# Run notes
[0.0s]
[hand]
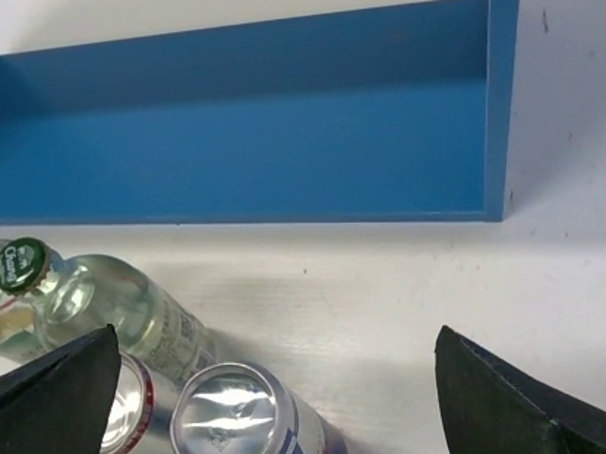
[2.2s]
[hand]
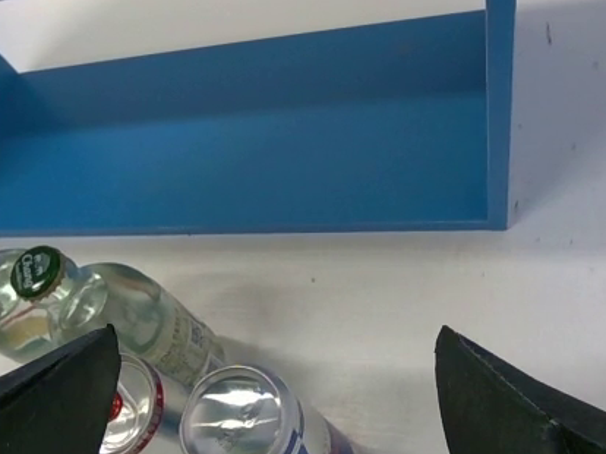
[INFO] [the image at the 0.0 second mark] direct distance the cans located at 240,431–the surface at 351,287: 18.1 cm
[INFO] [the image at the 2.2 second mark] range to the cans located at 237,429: 22.7 cm
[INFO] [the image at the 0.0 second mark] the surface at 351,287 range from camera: 38.7 cm
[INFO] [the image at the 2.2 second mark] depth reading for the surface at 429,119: 44.0 cm
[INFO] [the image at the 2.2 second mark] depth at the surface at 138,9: 64.2 cm
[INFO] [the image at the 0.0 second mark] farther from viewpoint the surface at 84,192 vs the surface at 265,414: the surface at 84,192
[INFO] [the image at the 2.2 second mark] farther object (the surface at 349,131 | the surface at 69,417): the surface at 349,131
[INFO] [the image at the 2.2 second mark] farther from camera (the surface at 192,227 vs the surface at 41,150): the surface at 41,150
